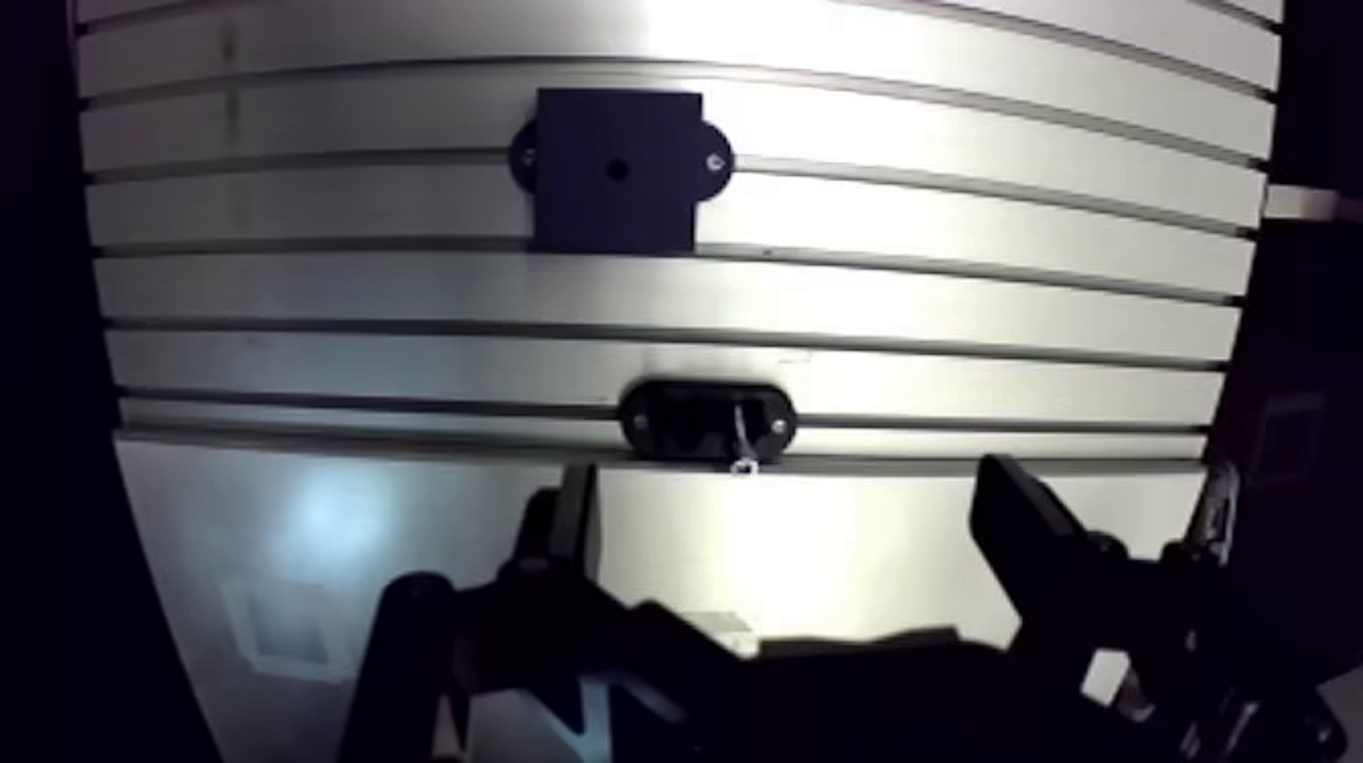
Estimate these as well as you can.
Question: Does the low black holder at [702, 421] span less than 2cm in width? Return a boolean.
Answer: False

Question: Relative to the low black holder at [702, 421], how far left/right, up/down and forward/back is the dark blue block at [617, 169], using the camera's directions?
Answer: 4.5cm to the left, 11.8cm up, 10.6cm back

